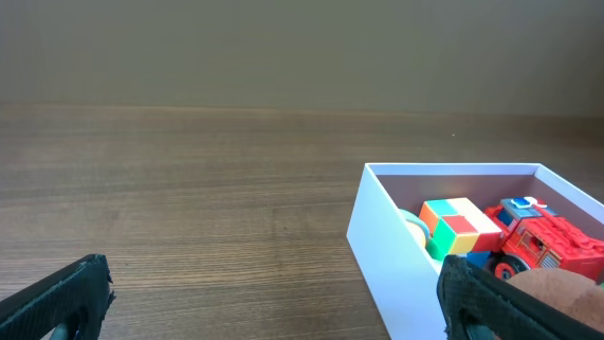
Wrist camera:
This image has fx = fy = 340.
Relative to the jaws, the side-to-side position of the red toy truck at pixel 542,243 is 227 mm to the right.
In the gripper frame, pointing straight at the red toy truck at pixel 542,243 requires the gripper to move down.
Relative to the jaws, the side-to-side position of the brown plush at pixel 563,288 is 186 mm to the right.
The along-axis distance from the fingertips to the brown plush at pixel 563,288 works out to 88 mm.
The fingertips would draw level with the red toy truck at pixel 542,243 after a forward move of 155 mm.
